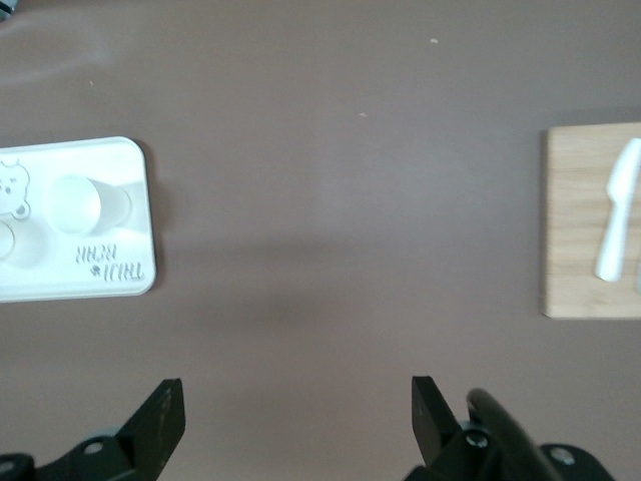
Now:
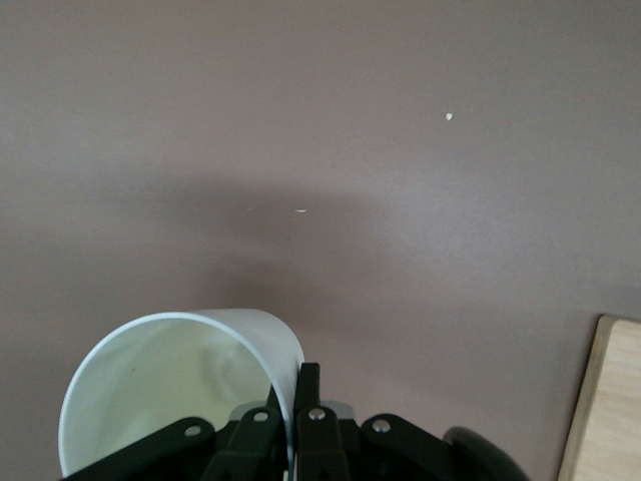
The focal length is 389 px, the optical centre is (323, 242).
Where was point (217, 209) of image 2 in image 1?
[317, 125]
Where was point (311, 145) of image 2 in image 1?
[362, 75]
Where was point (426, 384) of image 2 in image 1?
[457, 194]
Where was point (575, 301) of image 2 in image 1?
[531, 125]
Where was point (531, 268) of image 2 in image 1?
[501, 112]
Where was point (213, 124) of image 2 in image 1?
[304, 77]
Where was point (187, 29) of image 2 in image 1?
[278, 28]
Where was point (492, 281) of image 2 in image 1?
[481, 125]
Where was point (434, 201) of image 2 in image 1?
[438, 89]
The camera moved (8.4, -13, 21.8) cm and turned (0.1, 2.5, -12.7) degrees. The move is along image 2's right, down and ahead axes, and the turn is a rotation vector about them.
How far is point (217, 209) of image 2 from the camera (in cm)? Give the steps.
In image 1: (317, 125)
Lens distortion: small
Without the rotation = (317, 125) rotated by (-0.1, -2.5, 12.7) degrees = (326, 125)
Parallax in x = 326 - 217 = 109 px
Pixels from centre = 326 - 323 = 3 px
Depth = (focal length * move right - pixels from centre * move ahead) / parallax = (389 * 8.4 - 3 * 21.8) / 109 = (3267.6 - 65.4) / 109 = 3202.2 / 109 = 29.4 cm
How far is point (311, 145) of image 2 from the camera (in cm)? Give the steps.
In image 1: (362, 75)
Lens distortion: small
Without the rotation = (362, 75) rotated by (-0.1, -2.5, 12.7) degrees = (380, 87)
Parallax in x = 380 - 311 = 69 px
Pixels from centre = 380 - 323 = 57 px
Depth = (focal length * move right - pixels from centre * move ahead) / parallax = (389 * 8.4 - 57 * 21.8) / 69 = (3267.6 - 1242.6) / 69 = 2025 / 69 = 29.3 cm
